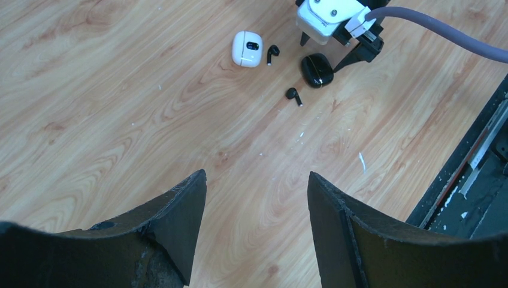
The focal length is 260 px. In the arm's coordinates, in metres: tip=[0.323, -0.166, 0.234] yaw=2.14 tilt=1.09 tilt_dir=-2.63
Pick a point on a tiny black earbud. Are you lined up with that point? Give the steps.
Tiny black earbud: at (274, 50)
Where the gripper would land if lowered vertically: (236, 189)
Offset right in the image ≈ 0.051 m
Offset up in the image ≈ 0.211 m
Image right, in the arm's axes = (cos(yaw), sin(yaw)) = (cos(2.14), sin(2.14)) = (-0.539, 0.842)
Image up, in the arm's axes = (-sin(yaw), cos(yaw)) = (-0.842, -0.539)
Move = offset right × image right + offset up × image up = 0.051 × (-0.539, 0.842) + 0.211 × (-0.842, -0.539) = (-0.205, -0.071) m
Target = tip + move = (0.323, -0.166) + (-0.205, -0.071) = (0.118, -0.237) m
Distance to move = √((-0.205)² + (-0.071)²) = 0.217 m
Lined up (within 0.02 m)? 0.217 ≥ 0.02, so no
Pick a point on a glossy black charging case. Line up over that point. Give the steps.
Glossy black charging case: at (316, 68)
Where the gripper would land if lowered vertically: (236, 189)
Offset right in the image ≈ 0.114 m
Offset up in the image ≈ 0.181 m
Image right, in the arm's axes = (cos(yaw), sin(yaw)) = (cos(2.14), sin(2.14)) = (-0.539, 0.842)
Image up, in the arm's axes = (-sin(yaw), cos(yaw)) = (-0.842, -0.539)
Move = offset right × image right + offset up × image up = 0.114 × (-0.539, 0.842) + 0.181 × (-0.842, -0.539) = (-0.214, -0.002) m
Target = tip + move = (0.323, -0.166) + (-0.214, -0.002) = (0.109, -0.168) m
Distance to move = √((-0.214)² + (-0.002)²) = 0.214 m
Lined up to begin with (within 0.02 m)? 0.214 ≥ 0.02, so no
